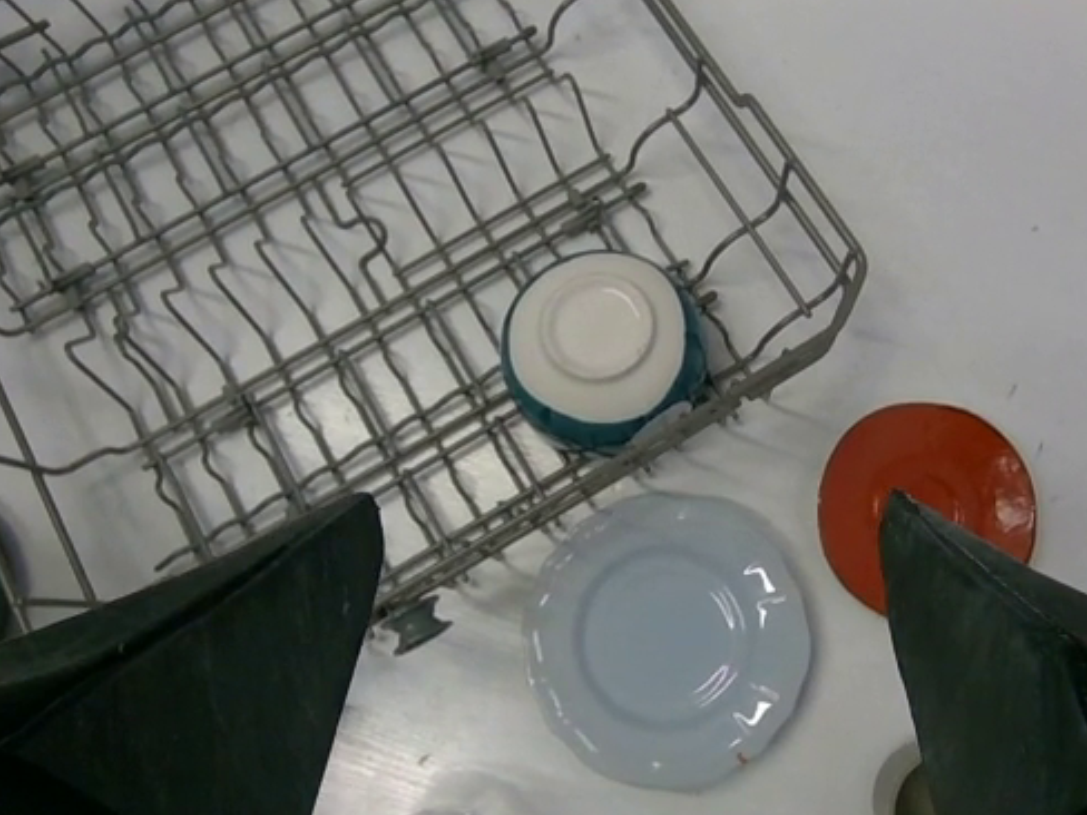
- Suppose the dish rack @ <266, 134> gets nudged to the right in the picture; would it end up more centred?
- Yes.
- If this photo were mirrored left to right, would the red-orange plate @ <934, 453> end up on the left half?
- Yes.
